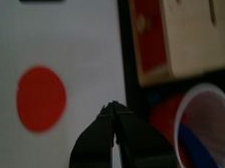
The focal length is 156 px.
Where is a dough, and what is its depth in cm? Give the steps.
Pixel: (41, 98)
Edge pixels: (17, 99), (66, 99)
Apparent size = 66 - 17 = 49 px
Real size ~ 7.8 cm
Distance from the camera = focal length * real size / apparent size = 156 * 7.8 / 49 = 24.8 cm
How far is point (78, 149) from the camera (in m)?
0.076
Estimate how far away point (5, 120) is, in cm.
24.7
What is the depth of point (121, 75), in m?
0.296
